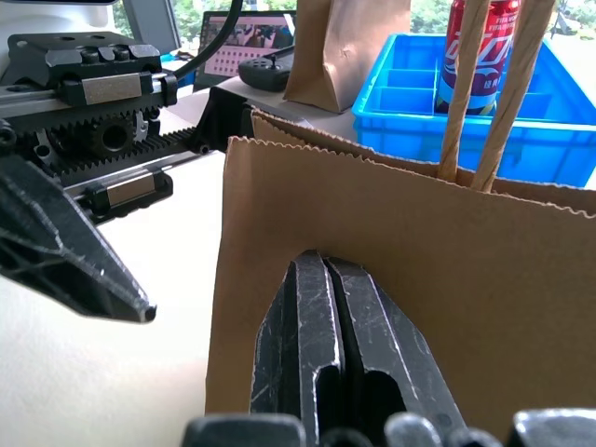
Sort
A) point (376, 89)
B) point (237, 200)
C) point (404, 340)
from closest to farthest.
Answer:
point (404, 340) < point (237, 200) < point (376, 89)

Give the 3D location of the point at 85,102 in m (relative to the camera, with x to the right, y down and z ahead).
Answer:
(-0.069, -0.040, 0.119)

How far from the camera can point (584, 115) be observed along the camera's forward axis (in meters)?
0.304

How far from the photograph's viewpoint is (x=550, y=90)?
1.217 ft

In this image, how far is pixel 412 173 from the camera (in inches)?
3.26

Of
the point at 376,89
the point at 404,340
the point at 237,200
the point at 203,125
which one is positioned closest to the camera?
the point at 404,340

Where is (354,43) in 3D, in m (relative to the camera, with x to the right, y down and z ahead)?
(0.086, -0.256, 0.517)

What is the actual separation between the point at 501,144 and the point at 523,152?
278mm

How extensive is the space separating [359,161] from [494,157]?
0.029m

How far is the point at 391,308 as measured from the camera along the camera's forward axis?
70 millimetres

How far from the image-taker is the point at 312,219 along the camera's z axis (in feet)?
0.326

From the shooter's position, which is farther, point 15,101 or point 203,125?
point 203,125

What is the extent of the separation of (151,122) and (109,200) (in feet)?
0.115

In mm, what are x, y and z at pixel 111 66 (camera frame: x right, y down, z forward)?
(-62, -53, 122)

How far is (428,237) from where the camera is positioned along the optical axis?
8.4 cm

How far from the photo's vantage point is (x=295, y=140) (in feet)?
0.346

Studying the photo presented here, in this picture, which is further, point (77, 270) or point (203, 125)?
point (203, 125)

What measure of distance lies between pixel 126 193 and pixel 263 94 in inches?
18.89

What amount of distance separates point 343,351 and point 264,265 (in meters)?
0.052

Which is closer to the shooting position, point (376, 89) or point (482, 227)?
point (482, 227)

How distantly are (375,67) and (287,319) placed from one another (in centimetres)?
42.7

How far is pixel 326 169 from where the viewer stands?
9.4 cm

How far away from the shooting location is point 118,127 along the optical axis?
5.20 inches
